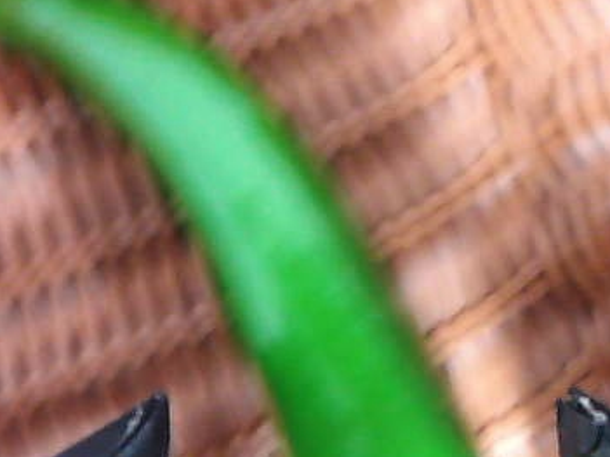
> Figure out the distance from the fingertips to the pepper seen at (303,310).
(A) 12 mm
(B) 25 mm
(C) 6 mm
(B) 25 mm
